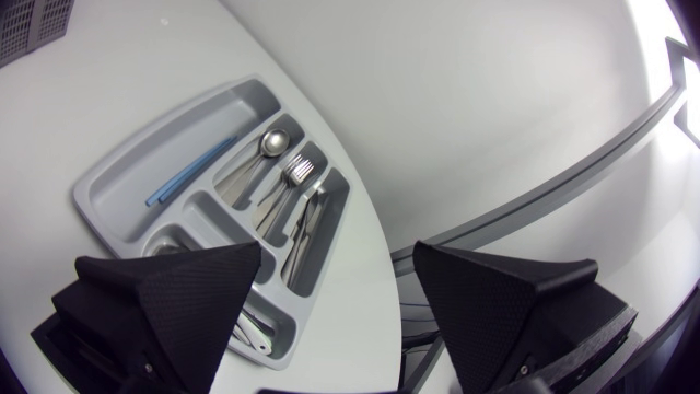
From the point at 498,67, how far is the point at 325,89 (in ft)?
1.558

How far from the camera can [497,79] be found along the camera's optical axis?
20.43 inches

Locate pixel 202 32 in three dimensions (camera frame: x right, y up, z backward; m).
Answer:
(-0.296, 0.328, -0.403)

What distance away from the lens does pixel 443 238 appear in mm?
571

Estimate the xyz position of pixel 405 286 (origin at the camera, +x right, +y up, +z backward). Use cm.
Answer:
(26.1, -40.7, -91.5)

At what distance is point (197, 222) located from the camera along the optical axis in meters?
0.244

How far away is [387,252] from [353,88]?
17.06 inches

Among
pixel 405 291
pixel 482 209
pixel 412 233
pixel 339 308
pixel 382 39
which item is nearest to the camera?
pixel 339 308

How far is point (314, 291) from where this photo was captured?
29.5cm

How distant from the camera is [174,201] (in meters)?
0.205

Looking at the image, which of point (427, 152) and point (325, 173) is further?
point (427, 152)

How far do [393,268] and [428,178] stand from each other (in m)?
0.297

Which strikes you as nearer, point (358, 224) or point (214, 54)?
point (214, 54)

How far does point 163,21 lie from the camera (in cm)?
31.5

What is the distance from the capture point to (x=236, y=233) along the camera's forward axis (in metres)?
0.263

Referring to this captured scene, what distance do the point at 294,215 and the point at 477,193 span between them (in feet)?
2.047

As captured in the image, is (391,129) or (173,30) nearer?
(173,30)

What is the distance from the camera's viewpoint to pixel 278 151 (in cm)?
41.6

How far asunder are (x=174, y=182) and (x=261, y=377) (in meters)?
0.251

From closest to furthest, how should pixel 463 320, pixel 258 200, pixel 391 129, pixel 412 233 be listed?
1. pixel 463 320
2. pixel 258 200
3. pixel 391 129
4. pixel 412 233

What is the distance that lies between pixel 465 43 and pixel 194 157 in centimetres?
62.9

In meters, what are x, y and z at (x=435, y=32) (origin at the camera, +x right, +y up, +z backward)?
(0.235, 0.373, -0.495)

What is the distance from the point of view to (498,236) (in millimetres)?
481
